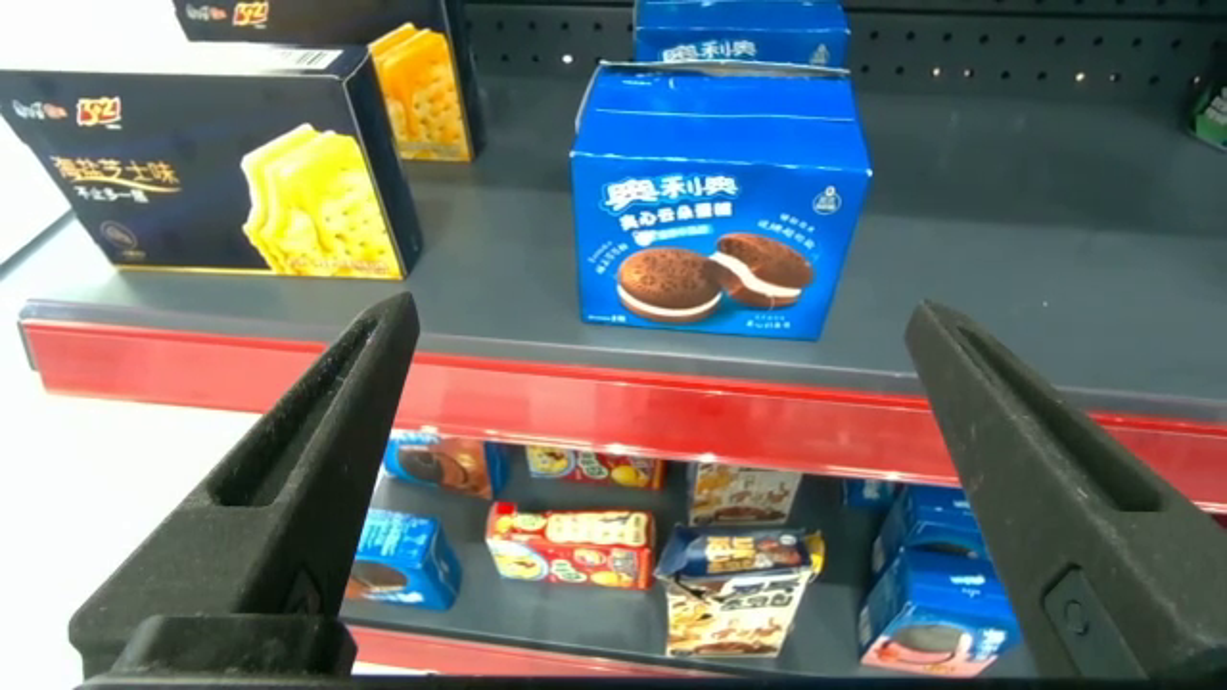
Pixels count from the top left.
Q1. how far away is the red edge strip at column 683, row 418 from the blue cookie box at column 714, row 156
Use a full sentence.
A1. The 3D distance between the blue cookie box at column 714, row 156 and the red edge strip at column 683, row 418 comes to 109 mm.

Q2. Would a 200 mm slot accommodate the blue cookie box at column 714, row 156 widthwise? (yes/no)
A2. yes

Q3. depth from camera for the blue cookie box at column 714, row 156
Use a full sentence.
A3. The blue cookie box at column 714, row 156 appears at a camera distance of 215 mm.

Q4. If I'm looking through this camera, how far away is the red edge strip at column 683, row 418? Use a full sentence.
A4. The picture puts the red edge strip at column 683, row 418 at a depth of 267 mm.

